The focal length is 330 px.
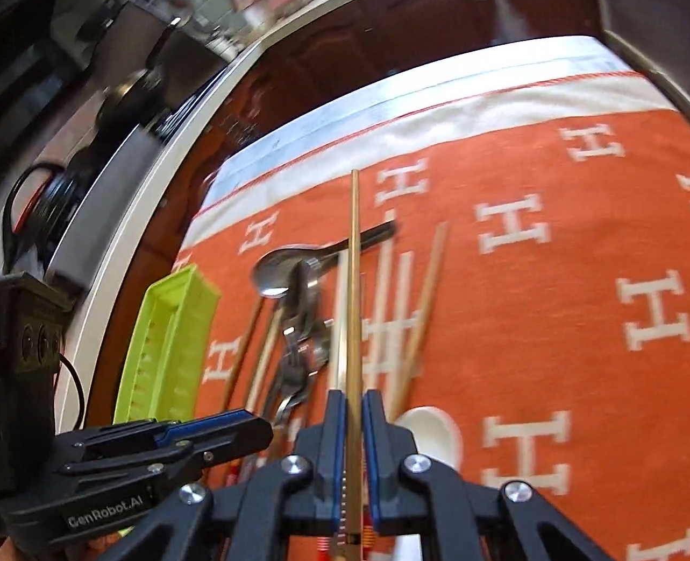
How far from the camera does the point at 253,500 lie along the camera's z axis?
61 millimetres

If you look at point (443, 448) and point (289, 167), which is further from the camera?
point (289, 167)

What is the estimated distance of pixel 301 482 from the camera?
71 millimetres

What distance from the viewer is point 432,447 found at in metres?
0.158

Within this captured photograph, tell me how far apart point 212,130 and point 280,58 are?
46.7cm

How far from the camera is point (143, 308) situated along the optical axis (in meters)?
0.359

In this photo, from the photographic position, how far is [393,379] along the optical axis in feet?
0.647

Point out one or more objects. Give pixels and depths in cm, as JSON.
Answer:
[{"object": "pan", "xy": [131, 89], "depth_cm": 60.3}, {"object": "bamboo chopstick", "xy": [354, 288], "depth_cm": 14.6}]

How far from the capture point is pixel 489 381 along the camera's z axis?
0.543 ft

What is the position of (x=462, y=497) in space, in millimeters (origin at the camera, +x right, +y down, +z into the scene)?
(27, 48, 59)

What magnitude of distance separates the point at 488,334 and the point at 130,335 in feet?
1.675

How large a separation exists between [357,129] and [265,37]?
827 millimetres

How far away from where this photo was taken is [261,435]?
0.152 metres

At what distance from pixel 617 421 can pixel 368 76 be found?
1131 mm

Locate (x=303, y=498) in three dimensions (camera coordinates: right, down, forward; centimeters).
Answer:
(-1.1, 5.3, 6.8)

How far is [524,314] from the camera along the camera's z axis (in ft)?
0.569

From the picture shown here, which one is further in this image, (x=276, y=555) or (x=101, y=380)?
(x=101, y=380)

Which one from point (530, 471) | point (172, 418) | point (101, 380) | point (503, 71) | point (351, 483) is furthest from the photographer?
point (101, 380)
